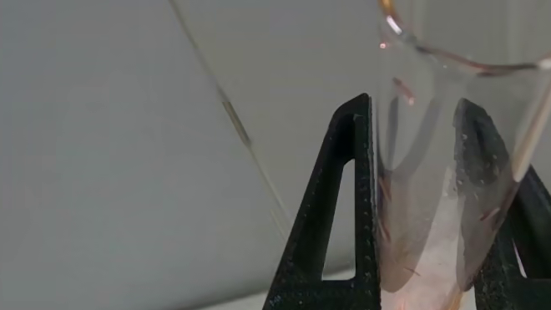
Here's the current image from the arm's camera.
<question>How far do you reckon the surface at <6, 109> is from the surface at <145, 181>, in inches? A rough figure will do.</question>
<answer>4 inches</answer>
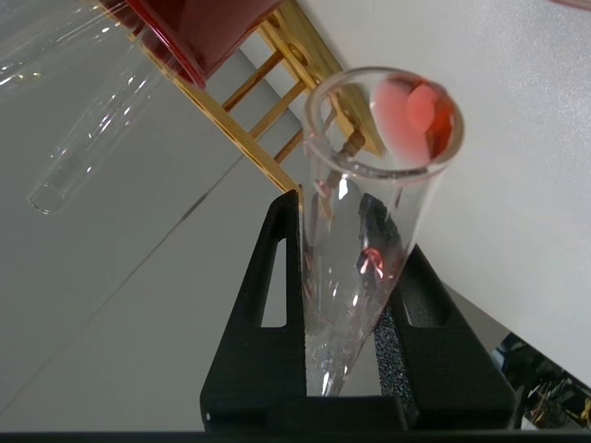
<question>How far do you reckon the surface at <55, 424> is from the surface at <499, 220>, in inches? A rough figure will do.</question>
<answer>24 inches</answer>
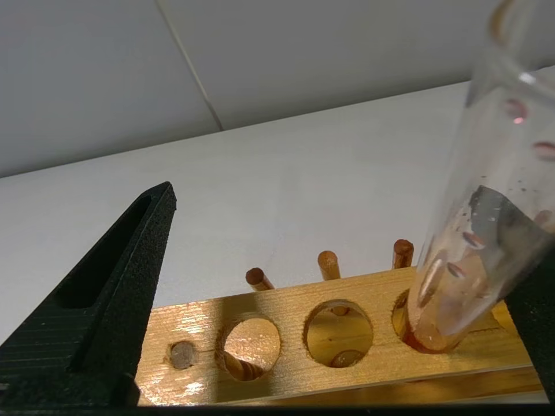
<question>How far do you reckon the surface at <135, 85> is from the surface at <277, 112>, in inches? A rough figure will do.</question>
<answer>5 inches</answer>
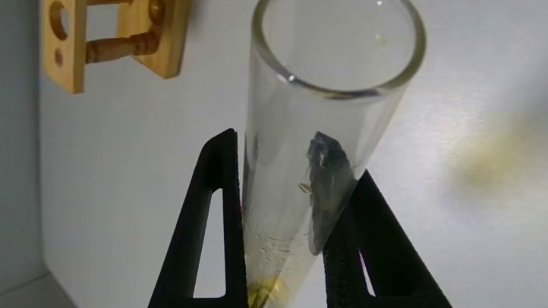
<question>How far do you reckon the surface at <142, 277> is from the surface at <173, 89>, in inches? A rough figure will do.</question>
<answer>8 inches</answer>
